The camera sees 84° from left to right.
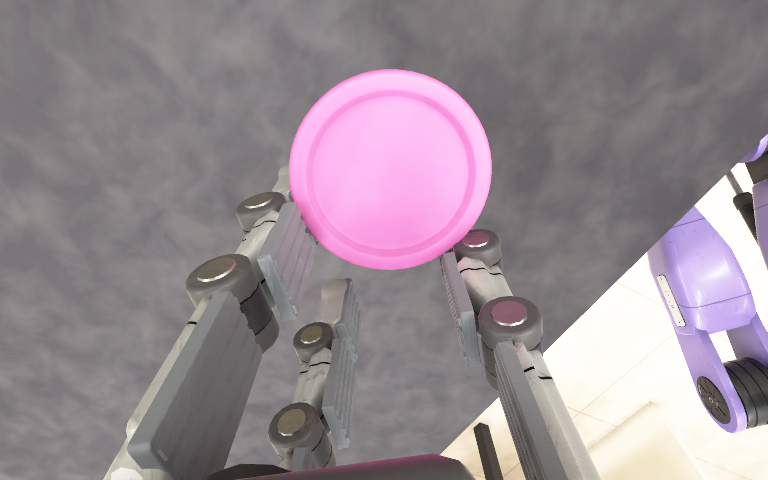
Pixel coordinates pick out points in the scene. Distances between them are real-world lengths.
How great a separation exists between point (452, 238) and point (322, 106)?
0.056 m

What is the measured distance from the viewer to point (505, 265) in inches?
18.63

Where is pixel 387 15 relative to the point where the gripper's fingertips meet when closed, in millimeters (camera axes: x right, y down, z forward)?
(2, -188, 188)

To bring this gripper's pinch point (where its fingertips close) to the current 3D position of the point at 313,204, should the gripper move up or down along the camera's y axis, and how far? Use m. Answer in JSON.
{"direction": "up", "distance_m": 0.019}

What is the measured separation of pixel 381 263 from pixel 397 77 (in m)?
0.056

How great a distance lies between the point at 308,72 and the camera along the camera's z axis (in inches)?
14.24

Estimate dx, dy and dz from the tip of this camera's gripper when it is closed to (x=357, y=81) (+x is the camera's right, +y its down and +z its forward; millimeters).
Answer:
(-8, -51, -39)

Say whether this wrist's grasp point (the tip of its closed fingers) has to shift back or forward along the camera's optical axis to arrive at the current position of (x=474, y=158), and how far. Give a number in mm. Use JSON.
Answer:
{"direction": "back", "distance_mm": 29}

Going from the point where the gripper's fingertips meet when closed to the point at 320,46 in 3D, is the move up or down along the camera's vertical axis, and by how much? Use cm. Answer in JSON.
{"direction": "up", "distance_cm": 16.8}

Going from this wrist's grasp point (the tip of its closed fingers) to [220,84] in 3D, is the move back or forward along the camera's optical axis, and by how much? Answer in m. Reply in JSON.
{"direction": "forward", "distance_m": 0.210}

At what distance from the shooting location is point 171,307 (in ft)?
1.592

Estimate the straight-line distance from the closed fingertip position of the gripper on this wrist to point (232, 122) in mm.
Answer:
288

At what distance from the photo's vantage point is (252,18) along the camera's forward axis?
33.9 centimetres

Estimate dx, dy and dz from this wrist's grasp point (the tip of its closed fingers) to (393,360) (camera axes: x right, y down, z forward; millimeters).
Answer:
(11, 145, 389)

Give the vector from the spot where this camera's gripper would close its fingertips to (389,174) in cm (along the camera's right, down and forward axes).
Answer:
(0.1, -2.8, -2.7)

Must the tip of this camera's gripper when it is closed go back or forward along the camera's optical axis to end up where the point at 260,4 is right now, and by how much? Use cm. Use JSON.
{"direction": "forward", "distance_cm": 18.1}

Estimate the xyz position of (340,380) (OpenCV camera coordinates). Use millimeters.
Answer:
(-14, 45, 136)

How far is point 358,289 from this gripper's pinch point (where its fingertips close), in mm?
333

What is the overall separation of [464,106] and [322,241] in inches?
2.27

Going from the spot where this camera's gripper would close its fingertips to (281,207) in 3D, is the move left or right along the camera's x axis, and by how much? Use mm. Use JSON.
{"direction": "left", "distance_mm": 30}
